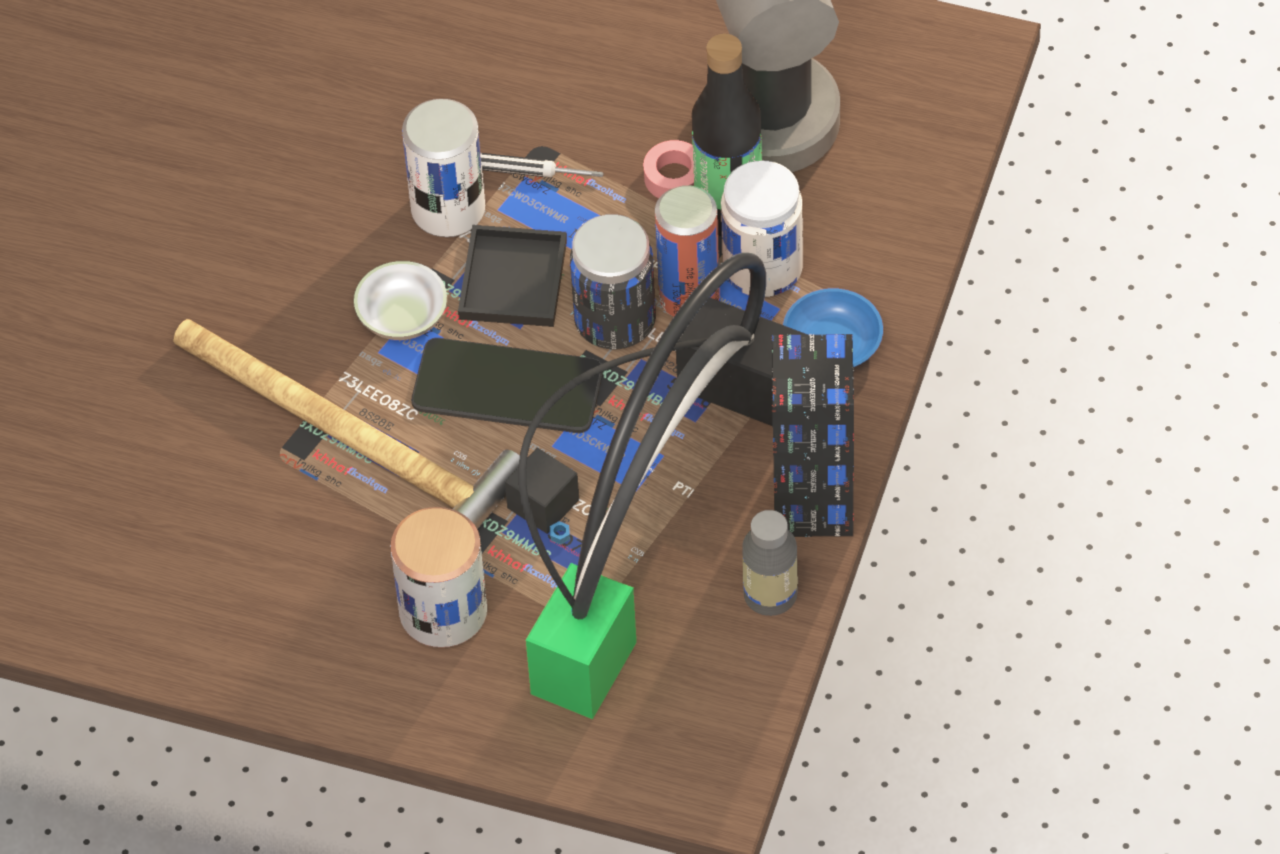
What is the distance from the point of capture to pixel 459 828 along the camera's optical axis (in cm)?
494.9

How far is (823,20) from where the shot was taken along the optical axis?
4.418m

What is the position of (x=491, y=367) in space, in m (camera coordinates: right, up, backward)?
(-0.129, 0.052, -4.450)

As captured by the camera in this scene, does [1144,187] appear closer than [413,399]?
No

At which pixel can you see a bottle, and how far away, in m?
[769, 565], 4.245 m

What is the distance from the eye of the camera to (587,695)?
13.859ft

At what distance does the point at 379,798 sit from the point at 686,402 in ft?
2.934

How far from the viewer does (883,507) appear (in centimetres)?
514.2

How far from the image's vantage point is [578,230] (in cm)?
440.1

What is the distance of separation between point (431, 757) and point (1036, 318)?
1.241 meters

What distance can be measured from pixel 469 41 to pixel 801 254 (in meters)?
0.403

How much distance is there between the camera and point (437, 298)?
449.0cm

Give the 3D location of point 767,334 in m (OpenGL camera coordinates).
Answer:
(0.109, 0.079, -4.377)

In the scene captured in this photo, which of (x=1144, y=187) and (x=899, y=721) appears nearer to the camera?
(x=899, y=721)

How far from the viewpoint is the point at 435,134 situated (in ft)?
14.605

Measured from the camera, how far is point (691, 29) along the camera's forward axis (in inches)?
183.64

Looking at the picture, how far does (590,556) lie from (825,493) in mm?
244

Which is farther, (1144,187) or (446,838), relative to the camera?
(1144,187)
